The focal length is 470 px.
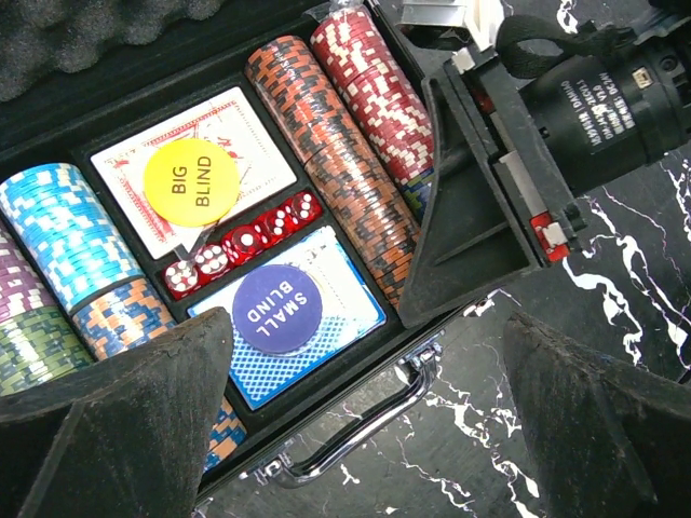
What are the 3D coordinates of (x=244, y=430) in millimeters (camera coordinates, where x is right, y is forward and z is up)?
(-53, 248, -90)

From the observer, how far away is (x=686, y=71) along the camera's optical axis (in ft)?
0.54

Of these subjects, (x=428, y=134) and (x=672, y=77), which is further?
(x=428, y=134)

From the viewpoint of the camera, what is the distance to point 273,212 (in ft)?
0.88

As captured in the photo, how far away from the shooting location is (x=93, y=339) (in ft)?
0.76

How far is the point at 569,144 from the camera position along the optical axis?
18.3 centimetres

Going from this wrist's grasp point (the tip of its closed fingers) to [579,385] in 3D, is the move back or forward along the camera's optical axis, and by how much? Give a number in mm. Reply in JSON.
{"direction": "back", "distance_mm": 59}

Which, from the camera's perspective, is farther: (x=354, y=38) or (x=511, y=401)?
(x=511, y=401)

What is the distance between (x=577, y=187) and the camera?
7.68 inches

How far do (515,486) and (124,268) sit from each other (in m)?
0.27

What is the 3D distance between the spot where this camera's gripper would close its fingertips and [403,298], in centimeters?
9.1

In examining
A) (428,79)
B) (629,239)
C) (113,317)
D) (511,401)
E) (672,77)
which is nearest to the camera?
(672,77)

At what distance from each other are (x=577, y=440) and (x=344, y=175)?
194 millimetres

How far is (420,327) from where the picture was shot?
0.26 meters

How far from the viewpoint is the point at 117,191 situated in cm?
25.7

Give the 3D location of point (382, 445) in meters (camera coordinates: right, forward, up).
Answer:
(0.024, 0.290, -0.117)

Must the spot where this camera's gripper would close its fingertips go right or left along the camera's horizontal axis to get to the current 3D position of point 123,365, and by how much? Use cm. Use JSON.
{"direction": "left", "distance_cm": 5.2}

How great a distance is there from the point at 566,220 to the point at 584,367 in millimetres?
99

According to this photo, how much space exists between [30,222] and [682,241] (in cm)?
43.5

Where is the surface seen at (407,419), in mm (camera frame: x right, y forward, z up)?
(40, 295, -102)

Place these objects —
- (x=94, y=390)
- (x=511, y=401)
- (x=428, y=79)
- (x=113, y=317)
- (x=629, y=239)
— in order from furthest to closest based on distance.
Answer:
(x=629, y=239), (x=511, y=401), (x=113, y=317), (x=428, y=79), (x=94, y=390)

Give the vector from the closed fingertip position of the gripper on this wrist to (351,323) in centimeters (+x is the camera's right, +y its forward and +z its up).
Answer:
(-0.3, 11.8, -1.7)

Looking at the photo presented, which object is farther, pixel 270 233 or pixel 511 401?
pixel 511 401

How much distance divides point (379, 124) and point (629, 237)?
0.22 metres

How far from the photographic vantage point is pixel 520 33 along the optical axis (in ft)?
0.62

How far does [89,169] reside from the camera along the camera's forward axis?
0.26 metres
